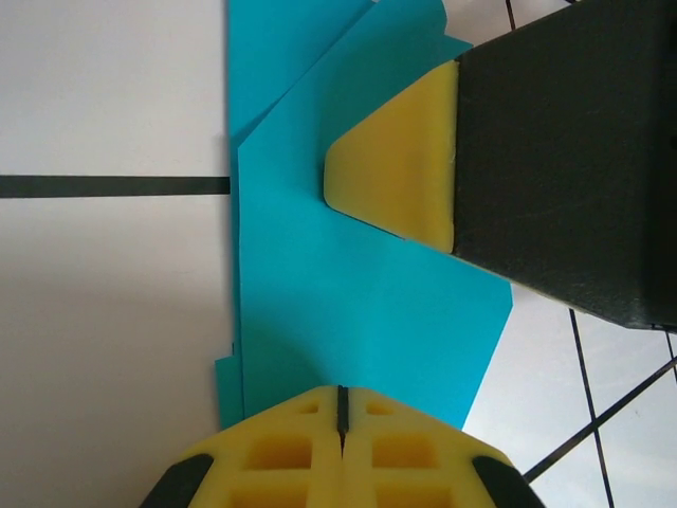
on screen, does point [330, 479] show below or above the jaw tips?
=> Below
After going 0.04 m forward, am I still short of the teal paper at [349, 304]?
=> No
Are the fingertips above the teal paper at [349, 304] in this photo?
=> No
